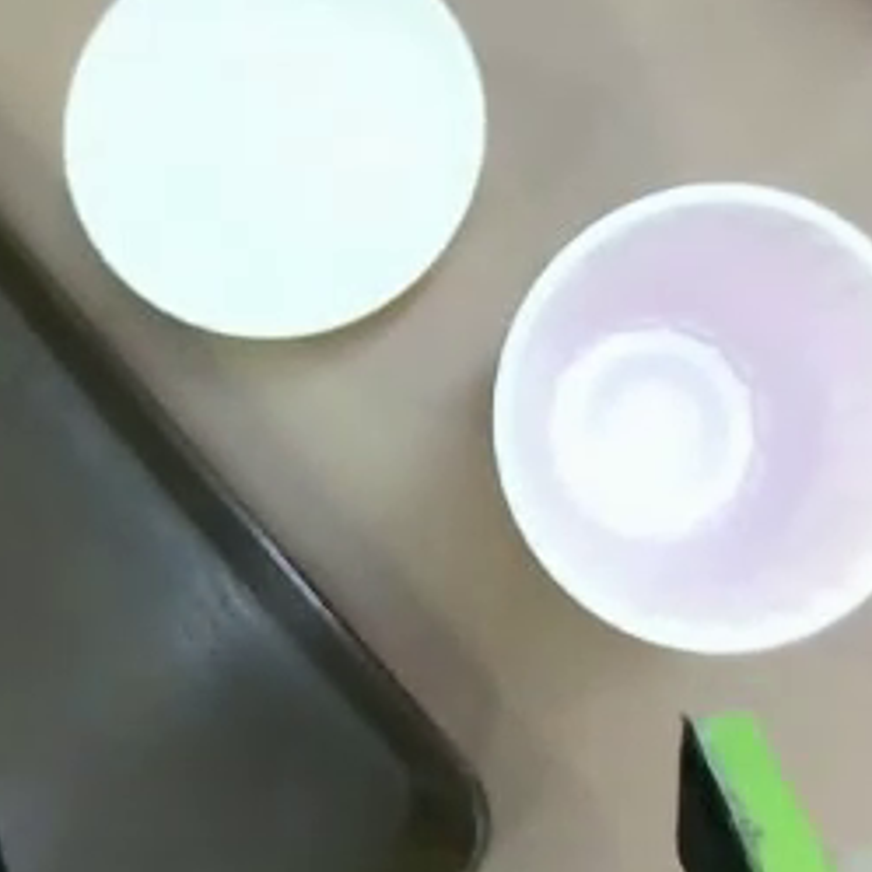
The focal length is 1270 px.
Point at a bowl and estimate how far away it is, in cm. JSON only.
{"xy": [716, 379], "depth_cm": 33.4}
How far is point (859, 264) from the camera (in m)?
0.250
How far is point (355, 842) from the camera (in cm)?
34.9
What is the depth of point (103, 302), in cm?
38.1
